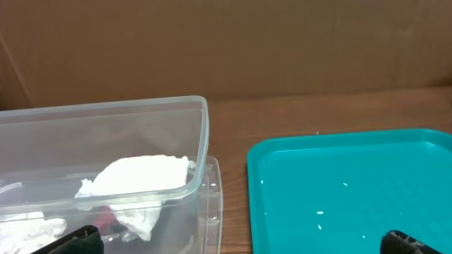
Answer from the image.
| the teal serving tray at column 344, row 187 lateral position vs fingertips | 12 cm to the right |
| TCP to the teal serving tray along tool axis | 22 cm |
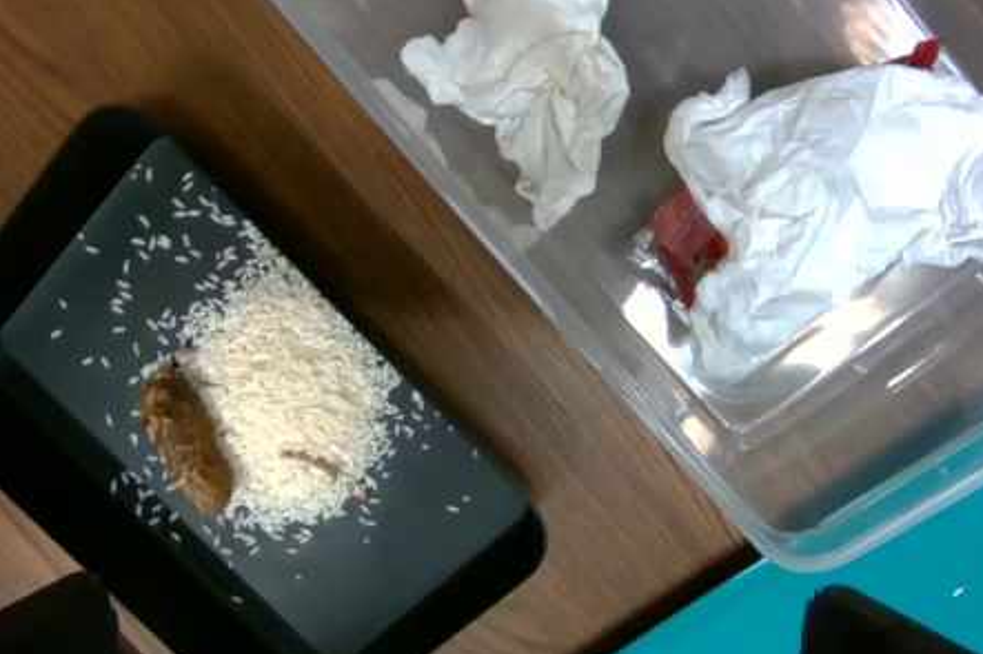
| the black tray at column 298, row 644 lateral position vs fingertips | 9 cm to the left |
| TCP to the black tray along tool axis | 21 cm |
